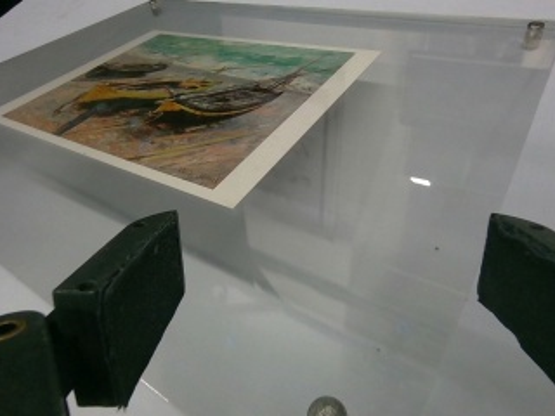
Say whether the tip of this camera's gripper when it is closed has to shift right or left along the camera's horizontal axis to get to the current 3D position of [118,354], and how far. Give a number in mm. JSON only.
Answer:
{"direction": "left", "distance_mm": 43}

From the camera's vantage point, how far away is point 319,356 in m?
0.14

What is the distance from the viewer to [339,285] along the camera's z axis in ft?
0.51

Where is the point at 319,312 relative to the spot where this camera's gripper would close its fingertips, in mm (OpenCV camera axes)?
(2, 36, 39)

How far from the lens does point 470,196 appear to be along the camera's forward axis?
0.515 feet

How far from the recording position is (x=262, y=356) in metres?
0.15

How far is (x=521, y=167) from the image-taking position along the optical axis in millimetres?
157

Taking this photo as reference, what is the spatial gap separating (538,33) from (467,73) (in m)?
0.04

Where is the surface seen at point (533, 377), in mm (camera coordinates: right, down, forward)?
(83, 55, 117)

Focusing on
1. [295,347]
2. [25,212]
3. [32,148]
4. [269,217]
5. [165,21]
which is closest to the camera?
[295,347]

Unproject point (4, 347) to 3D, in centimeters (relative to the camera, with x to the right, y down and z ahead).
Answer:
(-4.0, 2.1, 5.8)

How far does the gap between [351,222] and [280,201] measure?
0.04 meters

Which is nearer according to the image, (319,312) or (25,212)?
(319,312)

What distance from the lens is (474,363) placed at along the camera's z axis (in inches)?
4.88

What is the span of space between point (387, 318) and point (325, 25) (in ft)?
0.68

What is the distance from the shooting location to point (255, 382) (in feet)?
0.47

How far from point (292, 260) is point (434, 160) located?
0.08 metres

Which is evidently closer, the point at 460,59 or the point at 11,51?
the point at 460,59

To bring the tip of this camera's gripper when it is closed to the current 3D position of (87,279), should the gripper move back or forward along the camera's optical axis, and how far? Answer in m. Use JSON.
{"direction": "back", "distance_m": 0.045}

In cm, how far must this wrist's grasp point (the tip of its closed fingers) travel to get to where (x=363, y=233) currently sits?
5.7

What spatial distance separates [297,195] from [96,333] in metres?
0.13

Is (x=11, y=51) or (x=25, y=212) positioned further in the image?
(x=11, y=51)

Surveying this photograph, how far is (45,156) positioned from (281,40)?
0.19m

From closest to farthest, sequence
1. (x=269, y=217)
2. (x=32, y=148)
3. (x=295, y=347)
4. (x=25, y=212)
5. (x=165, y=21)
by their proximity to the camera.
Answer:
(x=295, y=347), (x=269, y=217), (x=25, y=212), (x=32, y=148), (x=165, y=21)

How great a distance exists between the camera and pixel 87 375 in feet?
0.22

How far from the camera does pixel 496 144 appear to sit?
0.546ft

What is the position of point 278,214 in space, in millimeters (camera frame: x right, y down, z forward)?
(1, 3, 184)
